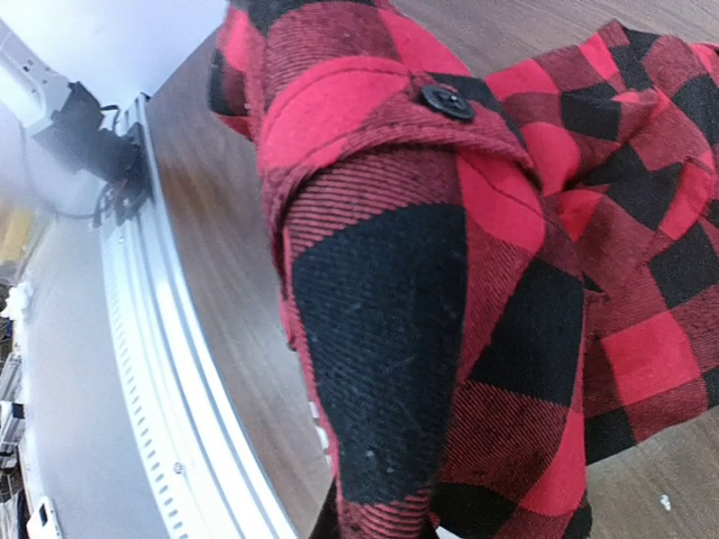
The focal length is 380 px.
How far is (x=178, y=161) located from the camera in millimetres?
389

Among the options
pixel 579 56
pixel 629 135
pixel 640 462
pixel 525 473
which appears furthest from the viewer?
pixel 579 56

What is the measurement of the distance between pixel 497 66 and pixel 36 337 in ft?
2.477

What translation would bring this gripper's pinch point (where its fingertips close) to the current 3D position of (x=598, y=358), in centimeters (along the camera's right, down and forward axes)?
(9.8, -1.5, 4.7)

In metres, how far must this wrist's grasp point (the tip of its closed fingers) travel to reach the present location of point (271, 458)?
0.157

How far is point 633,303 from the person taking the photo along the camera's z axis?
14.0 cm

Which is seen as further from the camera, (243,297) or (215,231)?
(215,231)

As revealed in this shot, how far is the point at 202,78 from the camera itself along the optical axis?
0.443m

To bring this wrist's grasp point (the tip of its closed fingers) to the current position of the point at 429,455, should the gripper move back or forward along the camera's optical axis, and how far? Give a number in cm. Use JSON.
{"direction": "back", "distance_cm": 4.0}

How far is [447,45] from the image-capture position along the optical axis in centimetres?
26.2

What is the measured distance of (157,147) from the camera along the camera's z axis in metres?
0.431

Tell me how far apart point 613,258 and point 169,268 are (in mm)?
348

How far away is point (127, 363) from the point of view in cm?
31.6

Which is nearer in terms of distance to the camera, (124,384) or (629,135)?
(629,135)

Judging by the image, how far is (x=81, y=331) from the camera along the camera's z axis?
0.387 m

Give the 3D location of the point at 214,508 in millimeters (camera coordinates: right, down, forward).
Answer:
(-109, 175, 223)

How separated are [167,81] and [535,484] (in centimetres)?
66.2

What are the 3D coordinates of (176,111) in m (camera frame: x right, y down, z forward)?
(-0.253, -0.209, 0.441)

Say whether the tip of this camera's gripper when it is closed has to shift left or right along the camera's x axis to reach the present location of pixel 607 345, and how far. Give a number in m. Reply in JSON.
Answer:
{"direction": "right", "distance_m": 0.103}

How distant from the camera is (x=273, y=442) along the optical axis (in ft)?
0.726

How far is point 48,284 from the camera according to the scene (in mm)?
506

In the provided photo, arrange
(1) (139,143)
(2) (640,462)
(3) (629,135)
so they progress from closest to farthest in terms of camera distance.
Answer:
(2) (640,462) → (3) (629,135) → (1) (139,143)

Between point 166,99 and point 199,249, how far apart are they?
1.069 ft

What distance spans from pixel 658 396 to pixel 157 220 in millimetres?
438

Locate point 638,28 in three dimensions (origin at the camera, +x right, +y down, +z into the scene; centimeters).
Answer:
(20.1, -17.5, 19.0)

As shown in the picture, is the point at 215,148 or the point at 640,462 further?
the point at 215,148

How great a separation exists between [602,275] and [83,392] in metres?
0.504
